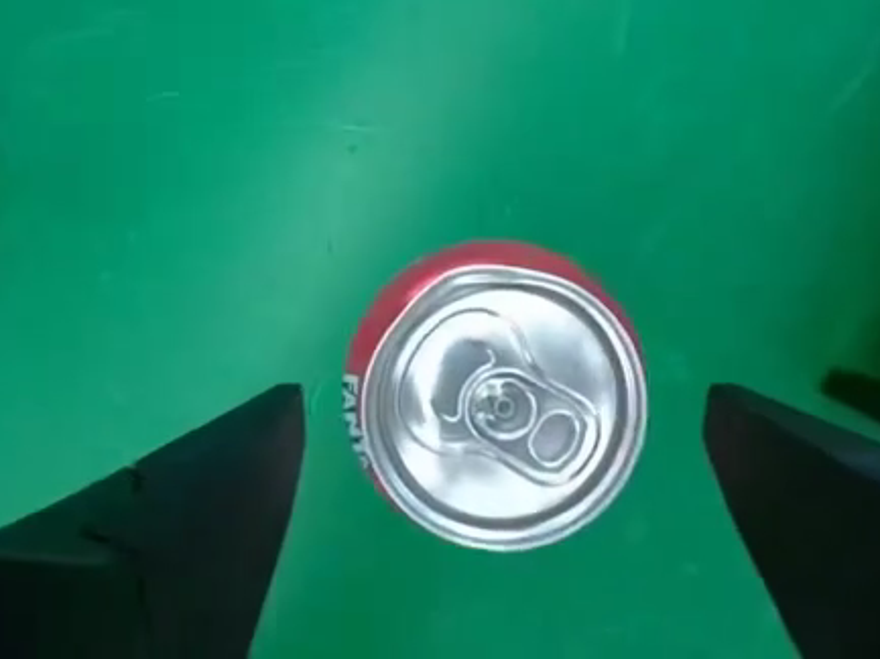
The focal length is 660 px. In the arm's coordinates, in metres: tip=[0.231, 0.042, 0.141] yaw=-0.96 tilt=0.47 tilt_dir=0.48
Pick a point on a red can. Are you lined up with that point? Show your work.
Red can: at (496, 405)
Going straight down, the gripper lands at: (502, 412)
Error right in the image ≈ -0.001 m
Error up in the image ≈ 0.001 m
Image right, in the arm's axes = (cos(yaw), sin(yaw)) = (cos(-0.96), sin(-0.96)) = (0.574, -0.819)
Image up, in the arm's axes = (-sin(yaw), cos(yaw)) = (0.819, 0.574)
Move = error right × image right + error up × image up = -0.001 × (0.574, -0.819) + 0.001 × (0.819, 0.574) = (0.000, 0.001) m
Goal = tip + move = (0.231, 0.042) + (0.000, 0.001) = (0.231, 0.043) m
Length of the move = √(0.000² + 0.001²) = 0.001 m
Lined up (within 0.02 m)? 0.001 < 0.02, so yes
